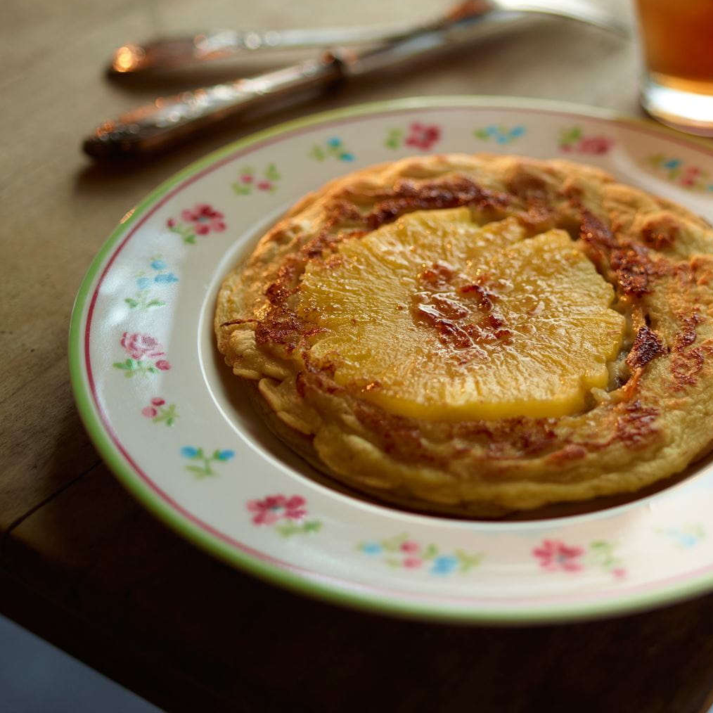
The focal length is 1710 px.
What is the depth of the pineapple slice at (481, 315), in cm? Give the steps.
Endpoints: (295, 313), (623, 315)
Real size ≈ 11.5 cm
Size in the image = √((623 - 295)² + (315 - 313)²) = 328 px
Distance = focal length × real size / size in the image = 1710 × 11.5 / 328 = 60.0 cm
